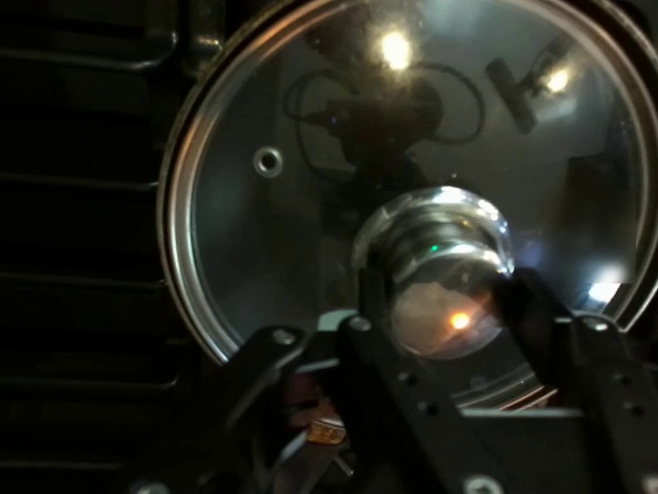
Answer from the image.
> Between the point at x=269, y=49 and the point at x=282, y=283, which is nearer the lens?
the point at x=269, y=49
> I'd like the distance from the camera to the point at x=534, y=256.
20.9 centimetres
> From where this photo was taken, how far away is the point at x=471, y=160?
19.2 centimetres
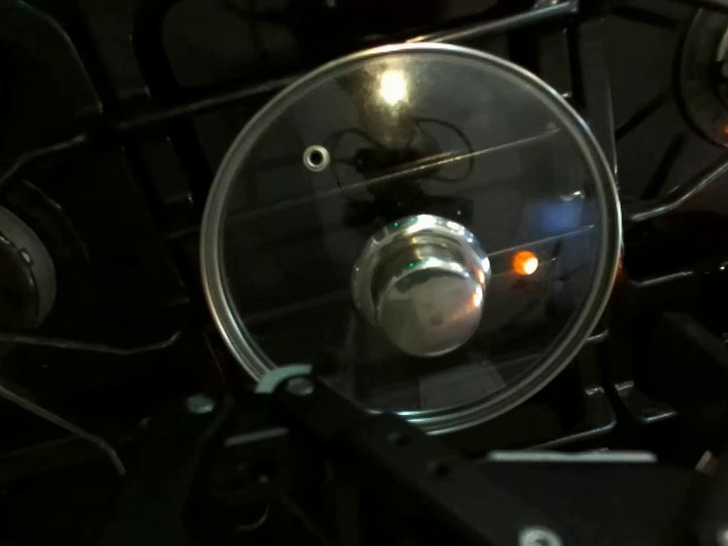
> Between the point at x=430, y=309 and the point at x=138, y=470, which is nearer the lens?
the point at x=138, y=470
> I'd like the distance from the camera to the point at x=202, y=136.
28.0 centimetres
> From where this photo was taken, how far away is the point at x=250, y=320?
28.0 centimetres
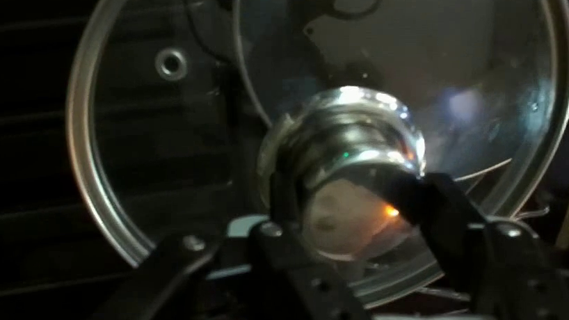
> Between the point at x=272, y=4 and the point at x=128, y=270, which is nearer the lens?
the point at x=272, y=4
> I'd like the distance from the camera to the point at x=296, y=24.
18.8 centimetres
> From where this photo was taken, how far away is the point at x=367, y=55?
19.8 centimetres
